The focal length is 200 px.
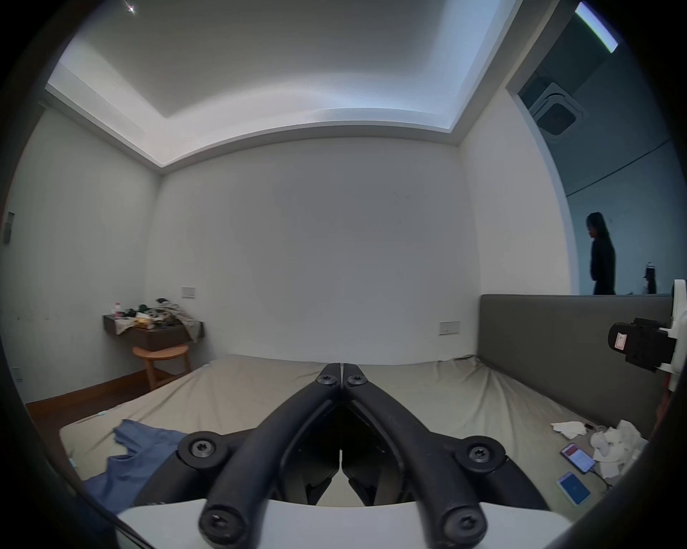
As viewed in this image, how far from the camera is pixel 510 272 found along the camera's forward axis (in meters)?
1.026

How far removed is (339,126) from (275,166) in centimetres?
63.8

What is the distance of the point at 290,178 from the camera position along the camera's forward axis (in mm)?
1521

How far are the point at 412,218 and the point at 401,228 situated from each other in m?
0.123

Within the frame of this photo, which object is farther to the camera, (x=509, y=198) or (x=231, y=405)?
(x=509, y=198)

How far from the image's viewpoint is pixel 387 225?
1449 mm

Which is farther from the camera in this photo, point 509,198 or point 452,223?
point 452,223

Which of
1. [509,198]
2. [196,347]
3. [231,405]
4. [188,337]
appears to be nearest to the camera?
[231,405]

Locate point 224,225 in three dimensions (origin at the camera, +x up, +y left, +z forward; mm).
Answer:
(429, 1014, 1520)

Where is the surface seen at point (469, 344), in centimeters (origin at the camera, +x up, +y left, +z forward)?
(-54.0, -97.7, 133.8)

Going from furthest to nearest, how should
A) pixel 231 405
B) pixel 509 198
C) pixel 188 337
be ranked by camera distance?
pixel 188 337 > pixel 509 198 > pixel 231 405

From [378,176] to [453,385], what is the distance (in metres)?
1.555

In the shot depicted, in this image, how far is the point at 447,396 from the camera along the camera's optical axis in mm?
831

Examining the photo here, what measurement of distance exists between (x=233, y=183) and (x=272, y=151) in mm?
453

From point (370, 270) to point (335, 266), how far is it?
0.255m

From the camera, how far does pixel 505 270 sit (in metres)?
1.072

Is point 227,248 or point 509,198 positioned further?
point 227,248

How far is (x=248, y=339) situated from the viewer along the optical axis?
4.740ft

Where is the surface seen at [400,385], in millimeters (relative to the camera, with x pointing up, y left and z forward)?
(-624, -319, 1016)

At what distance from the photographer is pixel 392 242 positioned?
1437mm

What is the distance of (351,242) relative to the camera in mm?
1454

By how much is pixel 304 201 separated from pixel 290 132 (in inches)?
26.83

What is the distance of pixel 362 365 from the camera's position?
137.5 cm
